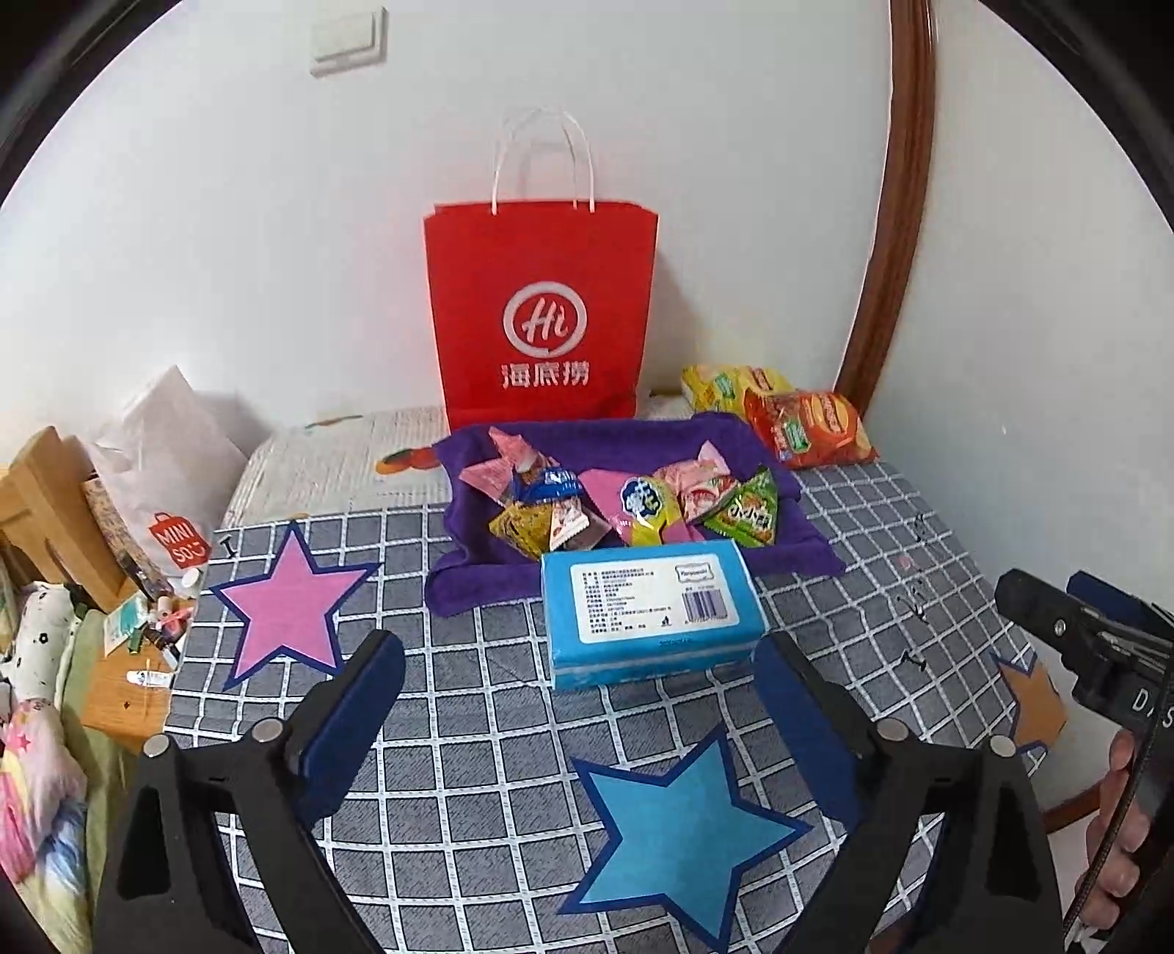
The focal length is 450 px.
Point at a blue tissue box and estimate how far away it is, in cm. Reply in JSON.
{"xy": [679, 607], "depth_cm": 30.5}
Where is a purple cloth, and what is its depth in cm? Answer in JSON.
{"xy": [483, 571], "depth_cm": 34.7}
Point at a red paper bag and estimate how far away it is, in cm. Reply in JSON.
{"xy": [540, 289], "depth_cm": 40.3}
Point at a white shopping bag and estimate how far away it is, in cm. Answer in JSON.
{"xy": [193, 472], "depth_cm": 41.3}
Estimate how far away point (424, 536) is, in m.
0.413
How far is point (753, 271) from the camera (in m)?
0.559
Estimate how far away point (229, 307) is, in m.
0.410
